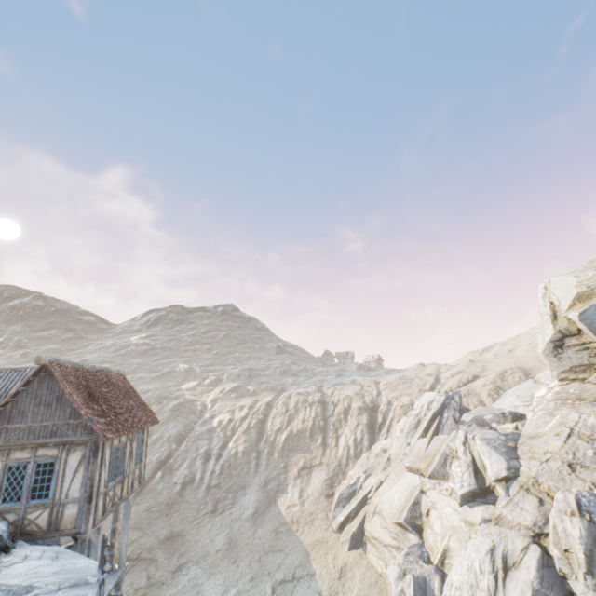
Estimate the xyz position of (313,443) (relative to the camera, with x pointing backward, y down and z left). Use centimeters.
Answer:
(-3931, 1923, -203)

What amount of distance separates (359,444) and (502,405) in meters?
16.4

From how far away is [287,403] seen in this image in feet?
164

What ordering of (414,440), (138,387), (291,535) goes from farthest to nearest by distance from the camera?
(138,387) → (414,440) → (291,535)

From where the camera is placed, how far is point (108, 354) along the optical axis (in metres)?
77.4

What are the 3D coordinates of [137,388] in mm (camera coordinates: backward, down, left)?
(-57469, 17510, 30979)

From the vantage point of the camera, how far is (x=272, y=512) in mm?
29219

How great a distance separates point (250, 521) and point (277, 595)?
26.7 feet

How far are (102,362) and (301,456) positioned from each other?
58.5 m

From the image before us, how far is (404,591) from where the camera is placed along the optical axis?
60.1ft

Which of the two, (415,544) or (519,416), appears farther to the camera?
(519,416)

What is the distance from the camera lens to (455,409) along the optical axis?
91.9ft

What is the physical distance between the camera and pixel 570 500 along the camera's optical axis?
49.8ft

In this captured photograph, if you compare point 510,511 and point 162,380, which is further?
point 162,380

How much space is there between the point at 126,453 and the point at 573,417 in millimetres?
26274

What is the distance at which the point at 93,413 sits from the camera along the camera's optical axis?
453 inches

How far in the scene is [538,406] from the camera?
74.6 ft

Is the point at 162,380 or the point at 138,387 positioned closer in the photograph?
the point at 138,387

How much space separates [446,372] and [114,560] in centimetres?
5727

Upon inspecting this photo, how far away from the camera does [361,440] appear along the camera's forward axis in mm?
37562

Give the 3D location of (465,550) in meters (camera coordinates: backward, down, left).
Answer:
(-17.44, 14.79, -9.78)

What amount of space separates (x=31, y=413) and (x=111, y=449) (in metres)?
3.14

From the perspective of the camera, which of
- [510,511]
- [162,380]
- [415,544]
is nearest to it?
[510,511]
